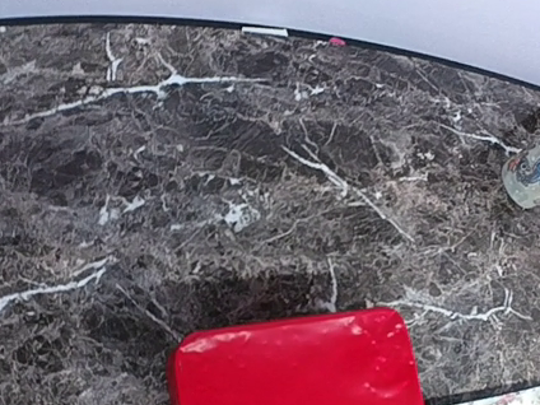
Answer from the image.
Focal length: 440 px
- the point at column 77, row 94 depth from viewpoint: 0.40 meters
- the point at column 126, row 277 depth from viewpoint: 0.34 meters
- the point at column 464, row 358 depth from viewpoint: 0.40 meters
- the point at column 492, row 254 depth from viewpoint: 0.48 meters
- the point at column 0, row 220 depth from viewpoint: 0.32 meters
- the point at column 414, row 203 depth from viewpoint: 0.47 meters
